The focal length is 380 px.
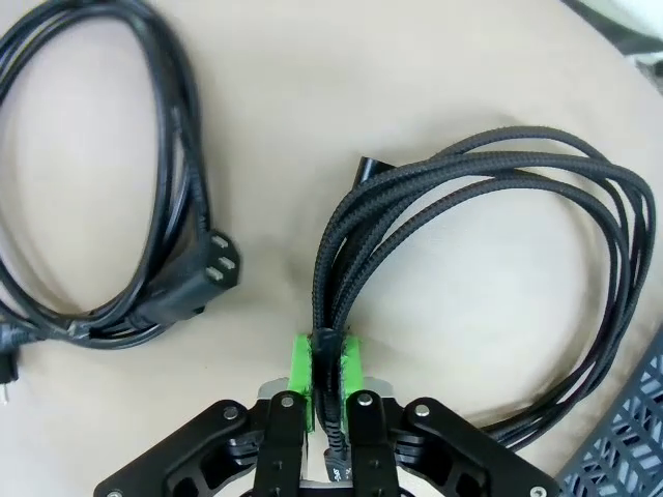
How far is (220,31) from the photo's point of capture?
0.125 meters

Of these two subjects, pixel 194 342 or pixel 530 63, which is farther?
pixel 194 342

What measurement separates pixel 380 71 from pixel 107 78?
115 mm

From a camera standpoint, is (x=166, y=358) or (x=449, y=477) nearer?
(x=449, y=477)

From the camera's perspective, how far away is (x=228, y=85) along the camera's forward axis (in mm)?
132

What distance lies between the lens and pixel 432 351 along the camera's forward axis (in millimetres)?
166

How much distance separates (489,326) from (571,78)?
0.403 ft

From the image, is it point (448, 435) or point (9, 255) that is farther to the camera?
point (9, 255)

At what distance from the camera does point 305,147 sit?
0.140 metres

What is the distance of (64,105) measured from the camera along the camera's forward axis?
12.9cm

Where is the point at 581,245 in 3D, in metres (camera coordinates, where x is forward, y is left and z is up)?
(0.154, -0.121, 0.005)

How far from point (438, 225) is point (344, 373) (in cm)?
7.0

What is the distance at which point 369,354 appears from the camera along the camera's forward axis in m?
0.165

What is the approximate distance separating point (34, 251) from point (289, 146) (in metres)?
0.139

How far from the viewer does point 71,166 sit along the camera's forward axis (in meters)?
0.137

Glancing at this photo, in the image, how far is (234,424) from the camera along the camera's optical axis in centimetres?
9.5

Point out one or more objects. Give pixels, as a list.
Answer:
- braided cable (334, 269)

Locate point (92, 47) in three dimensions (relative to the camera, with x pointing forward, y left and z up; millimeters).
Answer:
(123, 105, 93)
